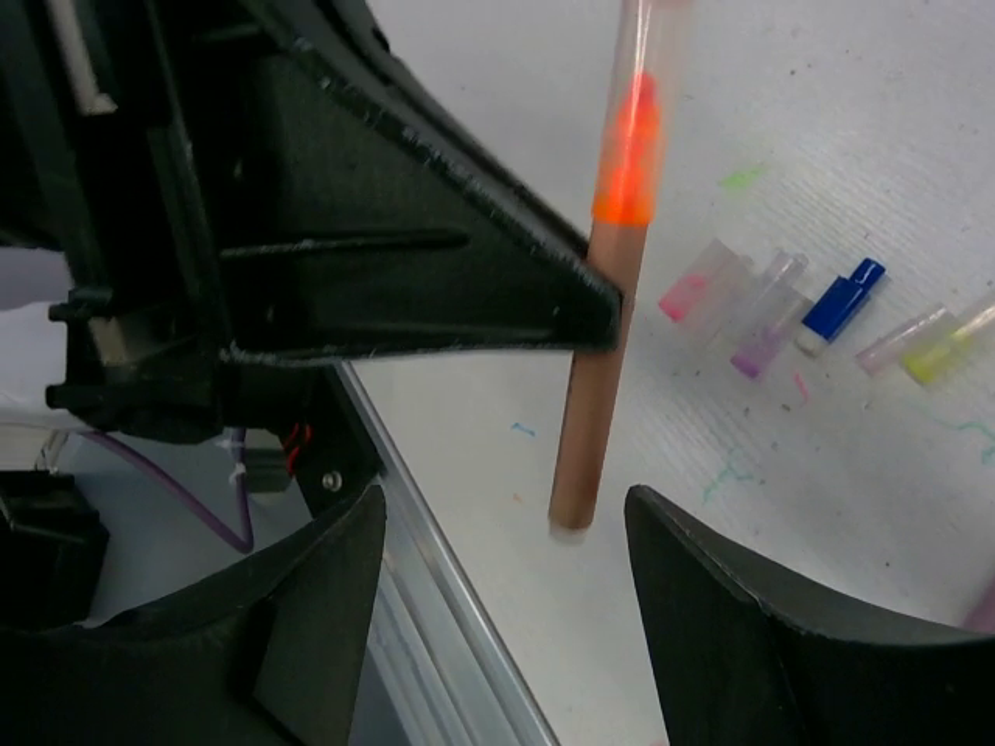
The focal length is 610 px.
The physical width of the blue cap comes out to 1.4 cm.
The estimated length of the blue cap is 3.4 cm.
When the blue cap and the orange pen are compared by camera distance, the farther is the blue cap.
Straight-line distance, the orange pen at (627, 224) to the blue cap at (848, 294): 15.5 cm.
